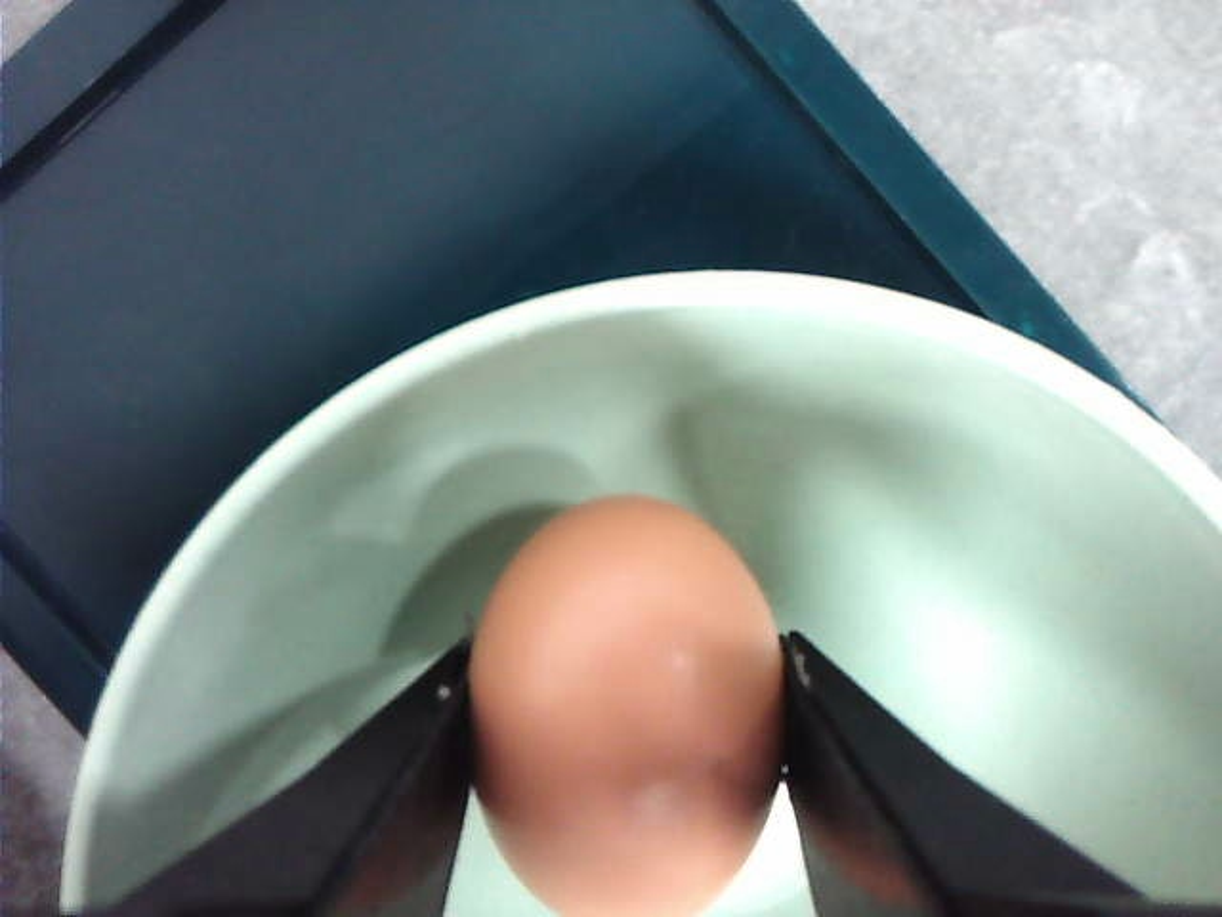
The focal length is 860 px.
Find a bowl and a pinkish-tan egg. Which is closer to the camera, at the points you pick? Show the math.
Bowl: at (917, 497), depth ~ 12.1 cm
Pinkish-tan egg: at (627, 696), depth ~ 9.5 cm
Depths: 9.5 < 12.1
Closer: pinkish-tan egg
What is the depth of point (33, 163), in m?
0.141
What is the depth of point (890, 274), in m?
0.142
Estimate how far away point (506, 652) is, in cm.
10.0
